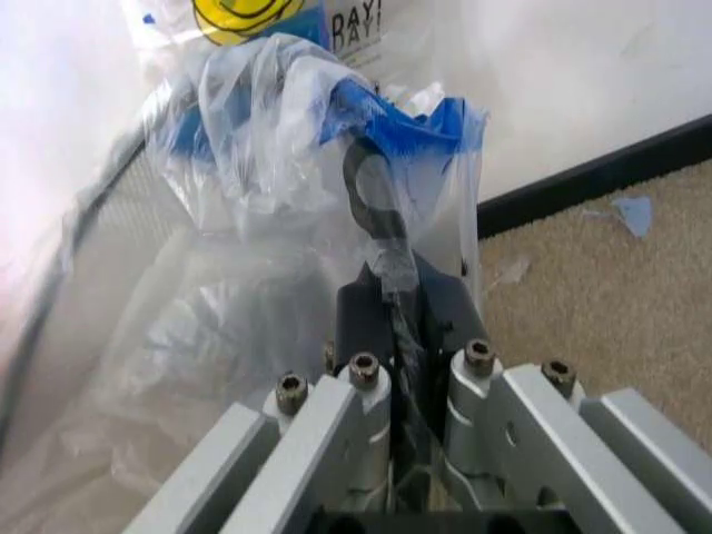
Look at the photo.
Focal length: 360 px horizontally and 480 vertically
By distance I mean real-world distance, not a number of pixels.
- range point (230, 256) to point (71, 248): 8.2 cm.
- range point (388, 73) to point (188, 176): 25.7 cm.
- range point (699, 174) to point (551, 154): 18.2 cm.
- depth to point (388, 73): 36.6 cm.
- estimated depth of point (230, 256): 17.5 cm.
